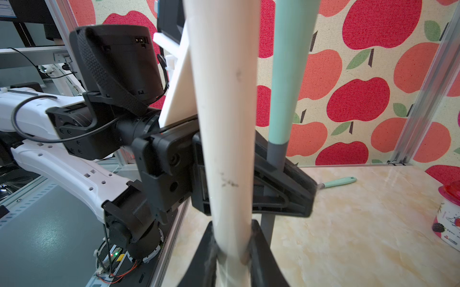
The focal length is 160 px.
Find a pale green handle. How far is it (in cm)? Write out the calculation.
Pixel: (345, 180)
Endpoints: (324, 185), (356, 178)
Span in pixels = sqrt((356 - 324)**2 + (185 - 178)**2) = 33 px
True span ~ 10.2 cm
Depth = focal length * true span / span in pixels = 160 * 10.2 / 33 = 49.5 cm
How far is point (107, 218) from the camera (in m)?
0.26
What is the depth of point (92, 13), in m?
0.44
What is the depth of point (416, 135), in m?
0.52
